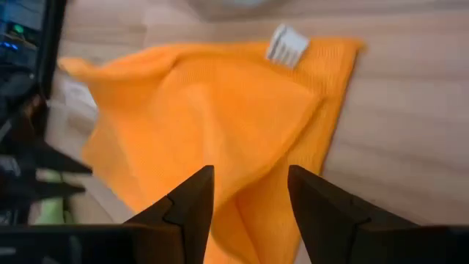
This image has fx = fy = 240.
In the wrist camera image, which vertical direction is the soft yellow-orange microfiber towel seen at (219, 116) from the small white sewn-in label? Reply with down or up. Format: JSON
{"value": "down"}
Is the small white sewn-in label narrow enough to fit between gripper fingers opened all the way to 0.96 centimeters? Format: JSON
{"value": false}
